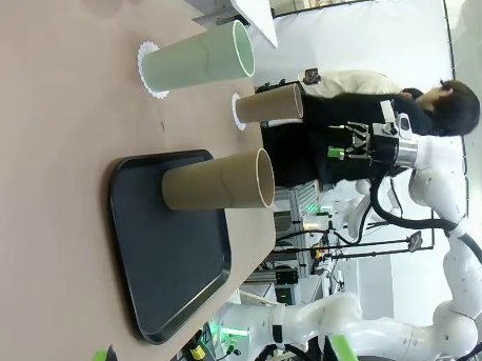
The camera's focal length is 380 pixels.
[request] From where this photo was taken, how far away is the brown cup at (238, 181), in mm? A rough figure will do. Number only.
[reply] 518
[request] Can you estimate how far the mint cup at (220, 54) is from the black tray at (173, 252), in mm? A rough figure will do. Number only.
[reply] 307
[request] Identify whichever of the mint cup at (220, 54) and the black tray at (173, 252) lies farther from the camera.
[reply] black tray
